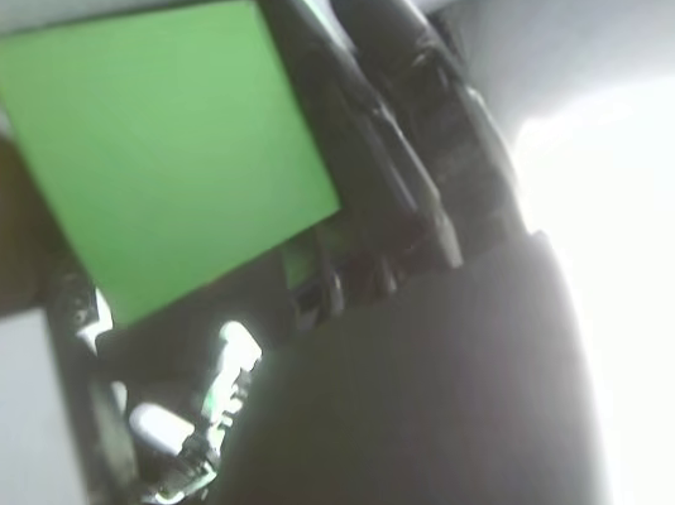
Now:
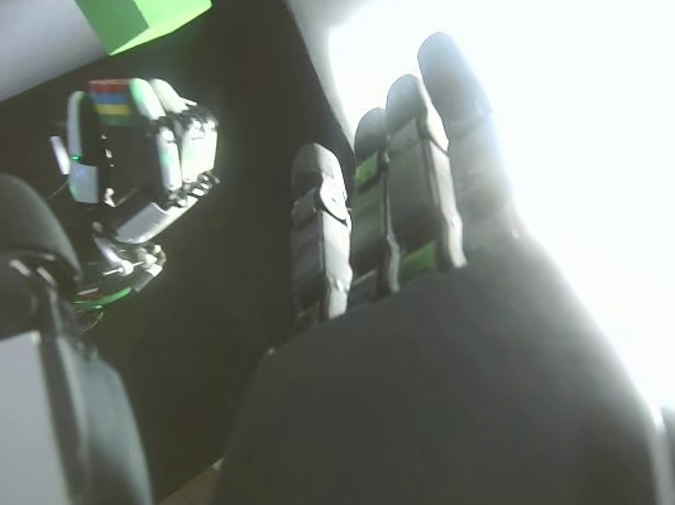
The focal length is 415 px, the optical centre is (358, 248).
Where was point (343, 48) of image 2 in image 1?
[538, 145]
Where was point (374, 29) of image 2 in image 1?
[607, 131]
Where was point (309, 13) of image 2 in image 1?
[492, 88]
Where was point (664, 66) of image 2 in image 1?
out of view
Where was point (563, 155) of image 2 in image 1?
out of view
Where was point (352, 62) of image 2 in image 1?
[549, 167]
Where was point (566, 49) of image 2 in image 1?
out of view
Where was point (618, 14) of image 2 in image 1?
out of view
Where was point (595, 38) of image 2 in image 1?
out of view
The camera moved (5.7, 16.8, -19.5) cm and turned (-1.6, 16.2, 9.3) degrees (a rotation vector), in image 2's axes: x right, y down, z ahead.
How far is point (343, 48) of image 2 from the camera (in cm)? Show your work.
Same point in image 1: (538, 145)
Lens distortion: small
Without the rotation = (538, 145) rotated by (1.6, -16.2, -9.3) degrees = (394, 123)
Parallax in y = 123 - 48 = 75 px
Pixels from centre = 123 - 248 = -125 px
Depth = (focal length * move down - pixels from centre * move ahead) / parallax = (415 * 16.8 - (-125) * (-19.5)) / 75 = (6972 - 2437.5) / 75 = 4534.5 / 75 = 60.5 cm
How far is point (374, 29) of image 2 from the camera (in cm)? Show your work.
Same point in image 1: (607, 131)
Lens distortion: small
Without the rotation = (607, 131) rotated by (1.6, -16.2, -9.3) degrees = (449, 106)
Parallax in y = 106 - 29 = 77 px
Pixels from centre = 106 - 248 = -142 px
Depth = (focal length * move down - pixels from centre * move ahead) / parallax = (415 * 16.8 - (-142) * (-19.5)) / 77 = (6972 - 2769) / 77 = 4203 / 77 = 54.6 cm
